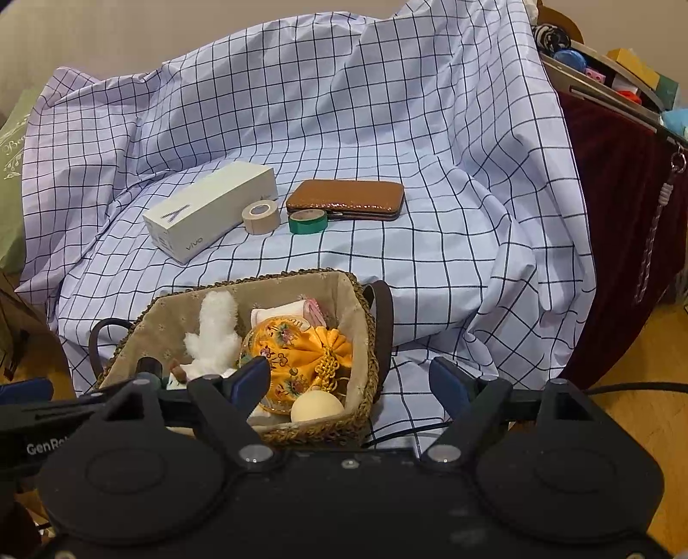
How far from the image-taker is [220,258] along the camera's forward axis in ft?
1.155

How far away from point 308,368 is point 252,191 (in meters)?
0.283

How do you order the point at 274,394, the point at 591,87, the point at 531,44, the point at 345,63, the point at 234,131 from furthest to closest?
the point at 234,131 > the point at 345,63 > the point at 531,44 > the point at 591,87 > the point at 274,394

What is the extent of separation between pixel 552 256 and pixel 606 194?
97 mm

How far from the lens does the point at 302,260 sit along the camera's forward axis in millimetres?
338

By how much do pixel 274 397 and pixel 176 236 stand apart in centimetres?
23.7

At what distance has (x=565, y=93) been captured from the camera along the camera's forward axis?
0.872 ft

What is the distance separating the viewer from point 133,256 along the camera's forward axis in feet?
1.243

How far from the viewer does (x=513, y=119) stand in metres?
0.313

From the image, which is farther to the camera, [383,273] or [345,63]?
[345,63]

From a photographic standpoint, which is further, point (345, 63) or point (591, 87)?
point (345, 63)

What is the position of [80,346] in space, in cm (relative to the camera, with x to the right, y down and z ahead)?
(-37.4, 8.5, 31.6)

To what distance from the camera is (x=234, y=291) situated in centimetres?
31.8

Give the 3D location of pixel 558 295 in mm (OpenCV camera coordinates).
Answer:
(228, 12, 303)

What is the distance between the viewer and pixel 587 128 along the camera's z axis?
0.240 meters

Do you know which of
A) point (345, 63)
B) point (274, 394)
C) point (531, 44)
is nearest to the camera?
point (274, 394)

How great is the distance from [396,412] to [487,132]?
36.7cm

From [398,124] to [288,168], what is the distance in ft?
0.711

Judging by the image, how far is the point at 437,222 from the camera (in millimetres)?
377

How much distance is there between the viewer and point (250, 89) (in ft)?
1.723

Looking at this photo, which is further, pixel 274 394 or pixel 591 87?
pixel 591 87

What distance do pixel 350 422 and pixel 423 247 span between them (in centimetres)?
23.7

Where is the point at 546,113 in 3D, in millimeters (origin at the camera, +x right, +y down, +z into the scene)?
(220, -193, 277)
